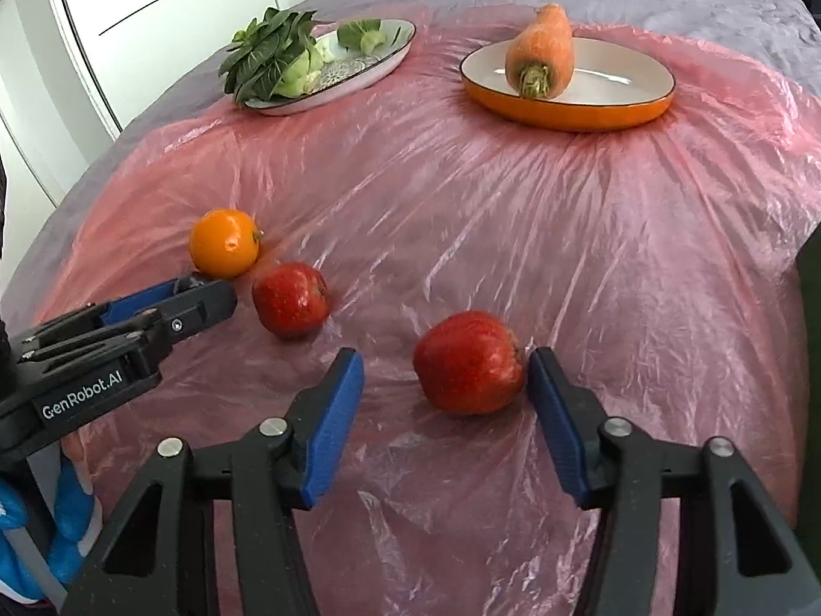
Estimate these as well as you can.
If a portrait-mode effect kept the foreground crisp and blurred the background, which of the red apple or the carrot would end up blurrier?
the carrot

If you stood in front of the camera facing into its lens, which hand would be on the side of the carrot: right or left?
left

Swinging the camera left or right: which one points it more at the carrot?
right

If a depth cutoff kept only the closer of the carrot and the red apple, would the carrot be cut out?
yes

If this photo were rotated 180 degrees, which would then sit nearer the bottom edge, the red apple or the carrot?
the carrot

